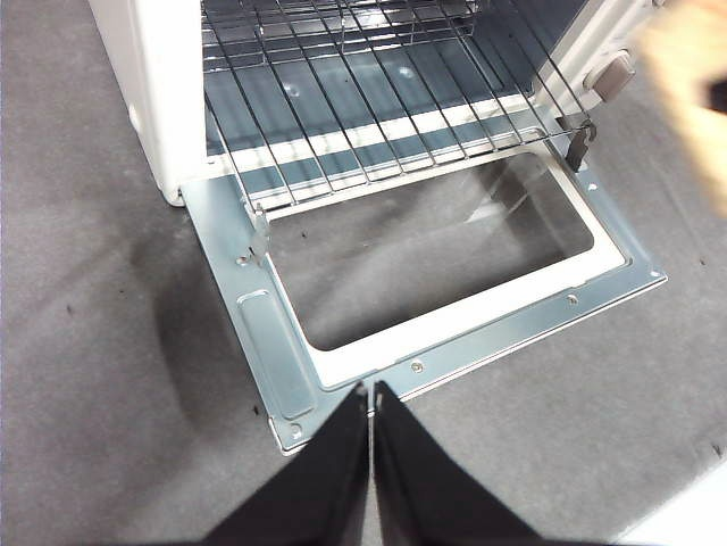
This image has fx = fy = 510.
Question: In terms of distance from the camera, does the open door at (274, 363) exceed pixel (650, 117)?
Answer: No.

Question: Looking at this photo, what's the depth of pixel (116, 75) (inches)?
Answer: 13.4 in.

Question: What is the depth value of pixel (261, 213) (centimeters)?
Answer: 27.4 cm.

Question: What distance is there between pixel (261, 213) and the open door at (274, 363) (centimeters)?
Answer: 7.9 cm.

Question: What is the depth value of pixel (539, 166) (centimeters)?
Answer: 44.0 cm.

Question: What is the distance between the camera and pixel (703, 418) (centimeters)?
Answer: 37.6 cm.

